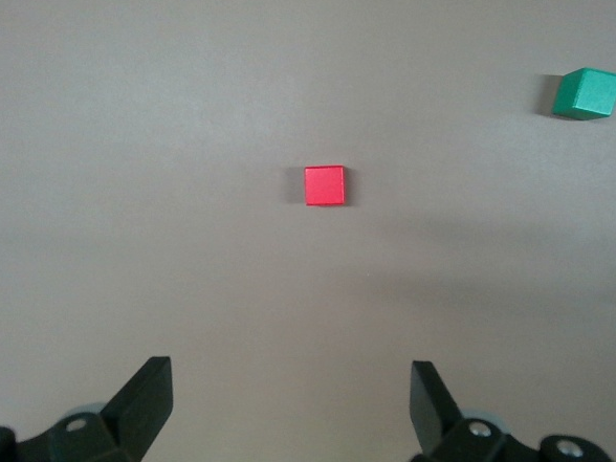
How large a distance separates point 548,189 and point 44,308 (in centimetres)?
76.1

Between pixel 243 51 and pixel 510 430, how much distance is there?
68.1cm

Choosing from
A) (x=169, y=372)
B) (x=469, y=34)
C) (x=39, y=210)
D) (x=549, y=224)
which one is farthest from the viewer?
(x=39, y=210)

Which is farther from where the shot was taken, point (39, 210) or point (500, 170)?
point (39, 210)

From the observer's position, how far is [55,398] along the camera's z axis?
65.2cm

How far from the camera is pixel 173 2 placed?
54.0cm

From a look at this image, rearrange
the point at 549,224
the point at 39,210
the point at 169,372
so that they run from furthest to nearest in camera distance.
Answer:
the point at 39,210
the point at 549,224
the point at 169,372

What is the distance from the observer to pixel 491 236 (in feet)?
1.855

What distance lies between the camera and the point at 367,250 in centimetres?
58.0

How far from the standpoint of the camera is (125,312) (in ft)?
2.029

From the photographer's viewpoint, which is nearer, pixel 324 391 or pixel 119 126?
pixel 119 126

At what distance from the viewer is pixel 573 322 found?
58.0 centimetres

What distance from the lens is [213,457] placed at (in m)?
0.653

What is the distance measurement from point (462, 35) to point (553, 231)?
296 millimetres

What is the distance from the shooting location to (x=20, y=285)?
621 millimetres

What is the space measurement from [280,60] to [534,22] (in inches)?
13.18

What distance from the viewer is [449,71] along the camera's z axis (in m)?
0.532

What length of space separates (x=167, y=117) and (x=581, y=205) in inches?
23.20

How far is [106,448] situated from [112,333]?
1.972ft

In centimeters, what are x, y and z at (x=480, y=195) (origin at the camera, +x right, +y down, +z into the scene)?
(23.9, -4.9, 55.7)

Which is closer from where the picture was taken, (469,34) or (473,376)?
(469,34)

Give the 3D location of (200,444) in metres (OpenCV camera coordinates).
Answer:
(-0.172, 0.343, 0.650)

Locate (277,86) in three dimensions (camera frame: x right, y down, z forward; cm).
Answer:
(-4.2, -19.6, 55.0)
